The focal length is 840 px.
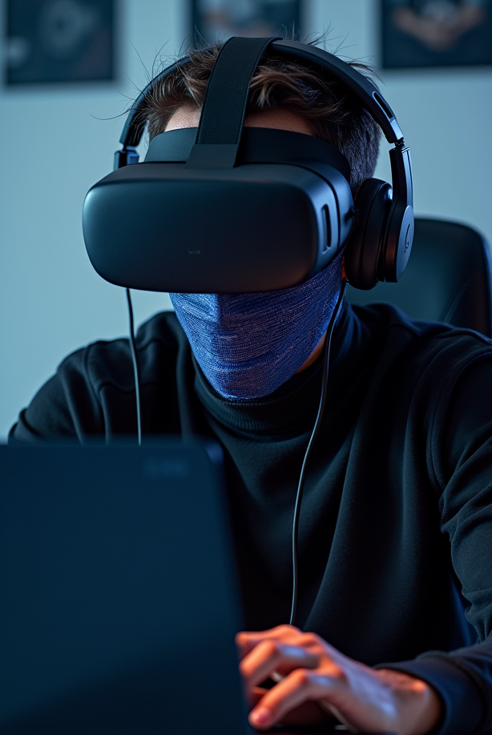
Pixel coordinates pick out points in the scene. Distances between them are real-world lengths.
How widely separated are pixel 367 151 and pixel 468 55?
129 cm

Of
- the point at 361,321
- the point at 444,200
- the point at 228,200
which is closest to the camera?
the point at 228,200

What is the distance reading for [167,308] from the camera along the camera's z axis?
226 cm

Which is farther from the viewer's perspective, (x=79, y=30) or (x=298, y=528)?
(x=79, y=30)

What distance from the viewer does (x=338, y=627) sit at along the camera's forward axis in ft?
3.03

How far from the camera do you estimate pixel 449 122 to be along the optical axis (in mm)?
2156

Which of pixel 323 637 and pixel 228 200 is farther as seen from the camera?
pixel 323 637

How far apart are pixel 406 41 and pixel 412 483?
5.16 feet

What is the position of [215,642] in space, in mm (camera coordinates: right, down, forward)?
(-14, 132, 401)

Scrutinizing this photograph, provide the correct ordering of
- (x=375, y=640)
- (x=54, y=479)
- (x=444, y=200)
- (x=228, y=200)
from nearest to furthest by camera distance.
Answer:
(x=54, y=479)
(x=228, y=200)
(x=375, y=640)
(x=444, y=200)

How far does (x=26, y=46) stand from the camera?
2.33 metres

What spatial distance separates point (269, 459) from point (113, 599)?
572 mm

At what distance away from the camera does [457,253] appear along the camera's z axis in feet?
4.07

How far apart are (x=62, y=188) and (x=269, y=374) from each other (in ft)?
5.33

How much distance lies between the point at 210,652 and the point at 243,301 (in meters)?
0.47

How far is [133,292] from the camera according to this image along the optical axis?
2.35 metres

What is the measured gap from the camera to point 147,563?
409 millimetres

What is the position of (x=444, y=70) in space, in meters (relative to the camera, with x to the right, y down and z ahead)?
(0.51, -0.76, 2.14)

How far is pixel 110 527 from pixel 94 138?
207 cm

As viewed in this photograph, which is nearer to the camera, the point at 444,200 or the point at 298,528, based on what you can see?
the point at 298,528

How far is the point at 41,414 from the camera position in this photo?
1.13 meters

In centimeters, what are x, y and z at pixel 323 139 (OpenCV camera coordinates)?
(8, -25, 91)

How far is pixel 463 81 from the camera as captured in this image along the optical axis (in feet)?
7.00
